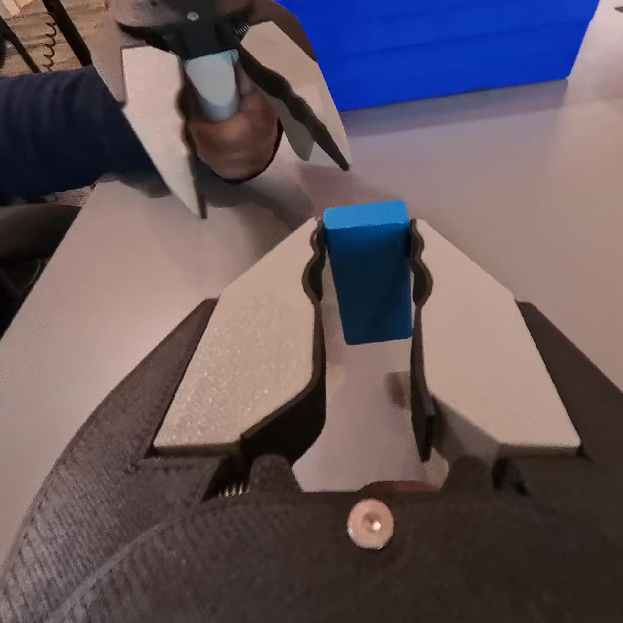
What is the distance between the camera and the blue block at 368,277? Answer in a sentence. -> The blue block at 368,277 appears at a camera distance of 141 millimetres.
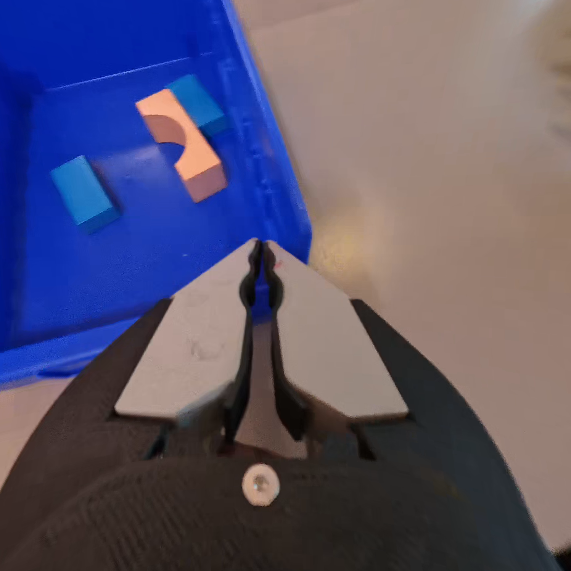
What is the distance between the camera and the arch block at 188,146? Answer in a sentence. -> The arch block at 188,146 appears at a camera distance of 215 millimetres.
